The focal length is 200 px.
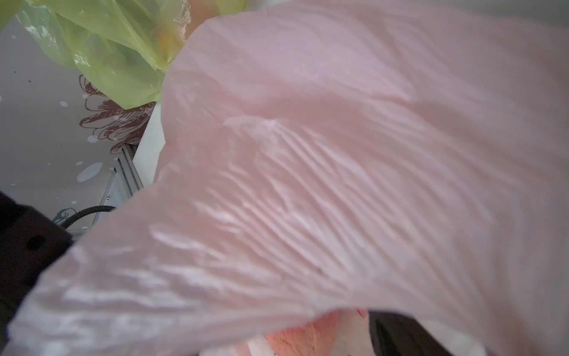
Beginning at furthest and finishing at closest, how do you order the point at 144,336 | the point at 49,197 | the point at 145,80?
the point at 49,197 → the point at 145,80 → the point at 144,336

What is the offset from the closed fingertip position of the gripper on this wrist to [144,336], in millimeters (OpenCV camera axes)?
(-59, 11, -13)

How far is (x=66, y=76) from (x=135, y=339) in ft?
1.713

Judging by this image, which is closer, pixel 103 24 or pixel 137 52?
pixel 103 24

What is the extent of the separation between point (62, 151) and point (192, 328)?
0.594 m

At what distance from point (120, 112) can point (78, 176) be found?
188 mm

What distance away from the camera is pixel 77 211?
1.763 ft

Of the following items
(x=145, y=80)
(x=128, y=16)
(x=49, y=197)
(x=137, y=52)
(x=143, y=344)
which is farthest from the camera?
(x=49, y=197)

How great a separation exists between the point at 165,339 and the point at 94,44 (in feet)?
1.225

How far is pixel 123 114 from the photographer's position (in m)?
0.472

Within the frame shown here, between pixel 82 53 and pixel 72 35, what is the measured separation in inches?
0.81

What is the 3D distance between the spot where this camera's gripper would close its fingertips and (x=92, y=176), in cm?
64.7

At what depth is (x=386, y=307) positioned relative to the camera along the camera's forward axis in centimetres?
7.6

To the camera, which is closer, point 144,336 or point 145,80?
point 144,336

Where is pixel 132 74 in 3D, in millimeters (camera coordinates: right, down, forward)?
(-244, -151, 319)

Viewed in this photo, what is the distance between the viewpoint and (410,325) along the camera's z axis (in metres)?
0.067

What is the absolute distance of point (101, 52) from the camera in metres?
0.282

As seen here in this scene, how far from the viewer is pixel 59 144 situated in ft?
1.417

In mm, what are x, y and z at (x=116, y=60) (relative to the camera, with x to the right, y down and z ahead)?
(-253, -160, 298)

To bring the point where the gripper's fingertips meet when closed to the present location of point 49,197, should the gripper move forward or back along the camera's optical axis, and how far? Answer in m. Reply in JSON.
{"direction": "forward", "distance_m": 0.383}

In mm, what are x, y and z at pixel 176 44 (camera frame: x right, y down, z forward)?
(-147, -165, 269)

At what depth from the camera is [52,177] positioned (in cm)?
45.8

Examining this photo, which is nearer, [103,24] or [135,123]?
[103,24]

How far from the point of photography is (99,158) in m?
0.495

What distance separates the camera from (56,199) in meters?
0.490

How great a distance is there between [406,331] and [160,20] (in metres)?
0.362
